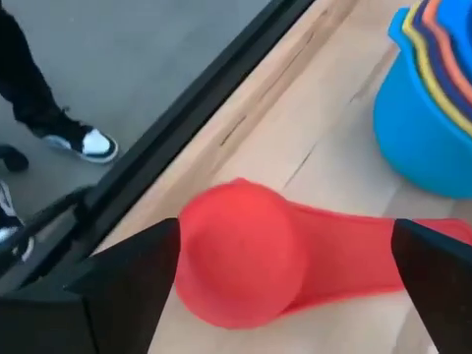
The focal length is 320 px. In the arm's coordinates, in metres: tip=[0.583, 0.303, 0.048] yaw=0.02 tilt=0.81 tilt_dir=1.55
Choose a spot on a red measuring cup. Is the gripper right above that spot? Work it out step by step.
Red measuring cup: at (265, 261)
Spot straight below the gripper: (290, 234)
Offset right in the image: about -0.009 m
Offset up in the image: about -0.010 m
Image right, in the arm's axes = (cos(yaw), sin(yaw)) = (cos(0.02), sin(0.02)) = (1.000, 0.020)
Image up, in the arm's axes = (-sin(yaw), cos(yaw)) = (-0.020, 1.000)
Move = offset right * image right + offset up * image up = -0.009 * (1.000, 0.020) + (-0.010) * (-0.020, 1.000) = (-0.009, -0.010) m
Goal = tip + move = (0.583, 0.303) + (-0.009, -0.010) = (0.574, 0.293) m
Distance to move = sqrt((-0.009)^2 + (-0.010)^2) = 0.013 m
Lined up (within 0.02 m)? 0.013 < 0.02, so yes
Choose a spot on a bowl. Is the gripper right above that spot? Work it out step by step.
Bowl: at (234, 250)
Spot straight below the gripper: (290, 234)
Offset right in the image: about -0.019 m
Offset up in the image: about -0.007 m
Image right, in the arm's axes = (cos(yaw), sin(yaw)) = (cos(0.02), sin(0.02)) = (1.000, 0.020)
Image up, in the arm's axes = (-sin(yaw), cos(yaw)) = (-0.020, 1.000)
Move = offset right * image right + offset up * image up = -0.019 * (1.000, 0.020) + (-0.007) * (-0.020, 1.000) = (-0.019, -0.007) m
Goal = tip + move = (0.583, 0.303) + (-0.019, -0.007) = (0.564, 0.296) m
Distance to move = sqrt((-0.019)^2 + (-0.007)^2) = 0.02025 m
Lined up (within 0.02 m)? 0.02025 >= 0.02, so no
